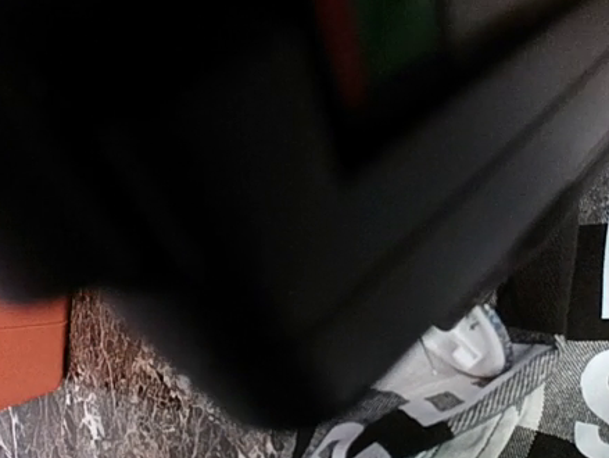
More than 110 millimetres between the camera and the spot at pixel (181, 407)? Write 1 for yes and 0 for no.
1
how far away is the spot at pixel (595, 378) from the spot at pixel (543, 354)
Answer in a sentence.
Between the spot at pixel (543, 354) and the spot at pixel (595, 378), the distance is 18 millimetres.
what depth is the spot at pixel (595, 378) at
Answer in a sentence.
In this image, the depth of the spot at pixel (595, 378) is roughly 113 millimetres.
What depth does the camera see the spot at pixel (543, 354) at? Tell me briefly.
The depth of the spot at pixel (543, 354) is 123 millimetres.
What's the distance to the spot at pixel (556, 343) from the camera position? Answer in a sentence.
The camera is separated from the spot at pixel (556, 343) by 123 millimetres.
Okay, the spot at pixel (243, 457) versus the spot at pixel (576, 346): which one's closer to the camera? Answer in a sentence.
In the depth comparison of the spot at pixel (243, 457) and the spot at pixel (576, 346), the closer one is the spot at pixel (576, 346).
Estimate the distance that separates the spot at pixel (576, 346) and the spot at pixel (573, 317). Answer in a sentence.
The direct distance between the spot at pixel (576, 346) and the spot at pixel (573, 317) works out to 9 millimetres.
